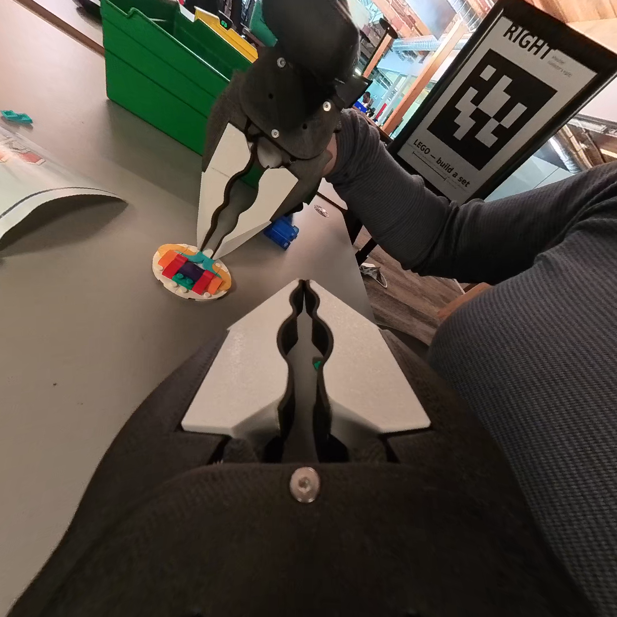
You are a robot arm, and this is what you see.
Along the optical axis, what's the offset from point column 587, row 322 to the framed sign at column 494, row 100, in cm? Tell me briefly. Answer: The framed sign at column 494, row 100 sits 32.1 centimetres further back.
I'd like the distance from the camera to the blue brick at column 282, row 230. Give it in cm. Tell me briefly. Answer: Roughly 33.3 centimetres from the viewpoint.
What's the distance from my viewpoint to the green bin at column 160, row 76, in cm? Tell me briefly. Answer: Its depth is about 29.9 centimetres.
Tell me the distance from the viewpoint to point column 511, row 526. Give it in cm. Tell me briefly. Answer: Estimated at 4.8 centimetres.
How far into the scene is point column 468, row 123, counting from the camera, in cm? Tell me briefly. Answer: It's 53.0 centimetres away.
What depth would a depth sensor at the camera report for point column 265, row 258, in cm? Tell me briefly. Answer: Roughly 30.2 centimetres.
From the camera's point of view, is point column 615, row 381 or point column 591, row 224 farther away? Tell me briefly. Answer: Point column 591, row 224 is further.
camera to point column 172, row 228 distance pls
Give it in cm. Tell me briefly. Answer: Approximately 24.4 centimetres.
